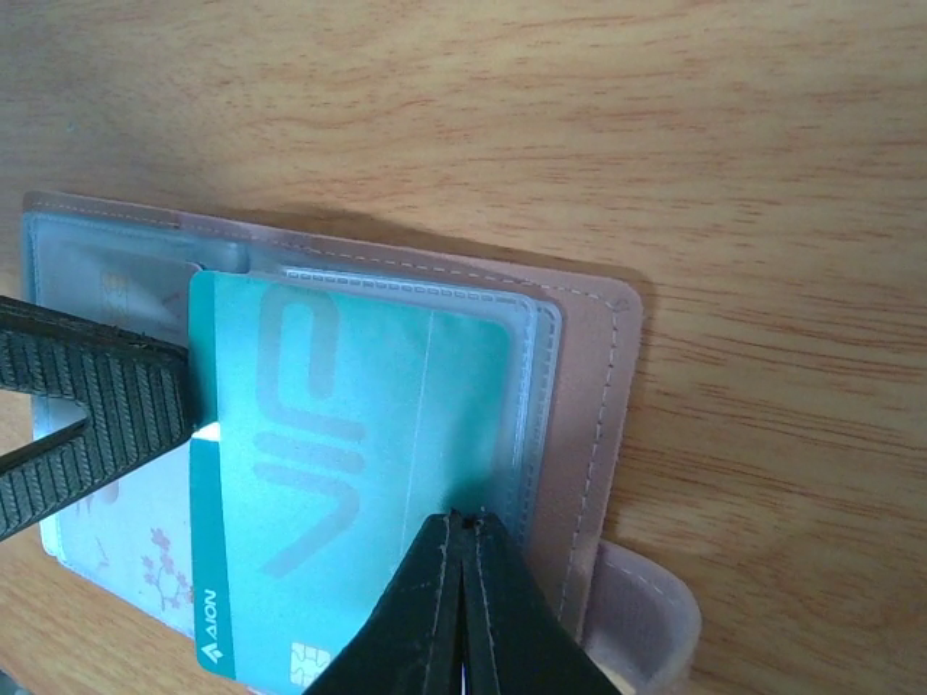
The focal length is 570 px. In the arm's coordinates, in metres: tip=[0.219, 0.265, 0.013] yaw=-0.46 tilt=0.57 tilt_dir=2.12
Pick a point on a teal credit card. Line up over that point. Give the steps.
Teal credit card: at (352, 409)
Spot straight below the gripper: (482, 527)
Offset right in the image ≈ -0.019 m
Offset up in the image ≈ 0.022 m
Image right, in the arm's axes = (cos(yaw), sin(yaw)) = (cos(-0.46), sin(-0.46)) = (0.896, -0.444)
Image up, in the arm's axes = (-sin(yaw), cos(yaw)) = (0.444, 0.896)
Move = offset right * image right + offset up * image up = -0.019 * (0.896, -0.444) + 0.022 * (0.444, 0.896) = (-0.007, 0.028) m
Goal = tip + move = (0.219, 0.265) + (-0.007, 0.028) = (0.212, 0.293) m
Length of the move = sqrt((-0.007)^2 + 0.028^2) = 0.029 m
Lined up already (within 0.02 m)? 0.029 >= 0.02, so no
